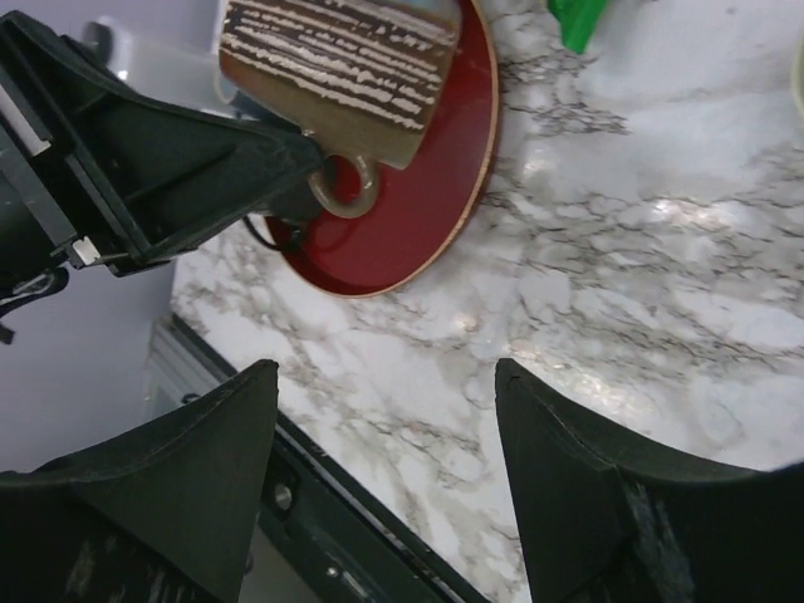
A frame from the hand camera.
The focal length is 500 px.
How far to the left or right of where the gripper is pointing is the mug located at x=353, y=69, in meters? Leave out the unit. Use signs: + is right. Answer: -0.013
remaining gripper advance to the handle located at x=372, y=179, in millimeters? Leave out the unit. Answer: 111
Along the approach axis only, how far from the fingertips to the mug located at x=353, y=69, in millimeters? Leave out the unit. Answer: 107
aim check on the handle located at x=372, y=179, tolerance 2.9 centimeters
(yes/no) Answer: yes
